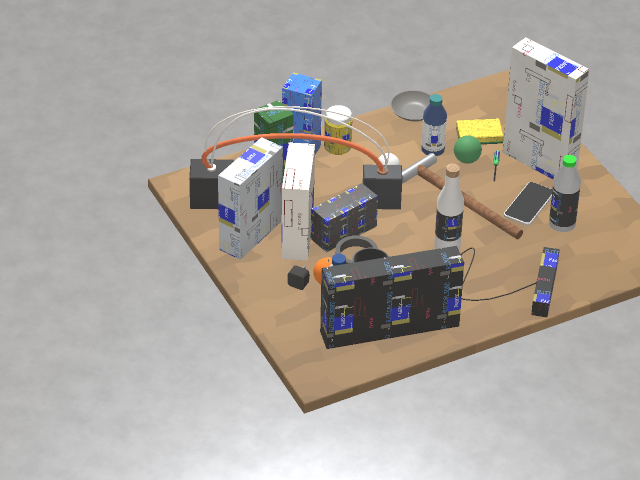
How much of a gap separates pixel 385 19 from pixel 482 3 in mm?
325

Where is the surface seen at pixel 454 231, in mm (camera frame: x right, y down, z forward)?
(303, -19, 5081)

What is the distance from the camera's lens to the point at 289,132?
520.9 cm

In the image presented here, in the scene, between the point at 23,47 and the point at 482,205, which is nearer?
the point at 482,205

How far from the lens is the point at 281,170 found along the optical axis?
5.10 meters

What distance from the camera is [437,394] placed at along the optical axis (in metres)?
5.88

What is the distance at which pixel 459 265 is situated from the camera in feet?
15.83

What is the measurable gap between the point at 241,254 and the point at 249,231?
56mm

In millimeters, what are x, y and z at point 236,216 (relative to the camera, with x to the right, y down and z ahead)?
(-186, -52, 5020)

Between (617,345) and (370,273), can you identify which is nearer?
(370,273)

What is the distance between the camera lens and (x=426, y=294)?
4856mm

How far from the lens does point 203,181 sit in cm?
517.2

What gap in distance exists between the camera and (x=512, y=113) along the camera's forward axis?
5307mm

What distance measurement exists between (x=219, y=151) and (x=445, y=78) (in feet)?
2.52

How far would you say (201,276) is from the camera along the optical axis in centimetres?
620.3

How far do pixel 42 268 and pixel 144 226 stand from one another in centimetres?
32.5

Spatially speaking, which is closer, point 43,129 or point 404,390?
point 404,390
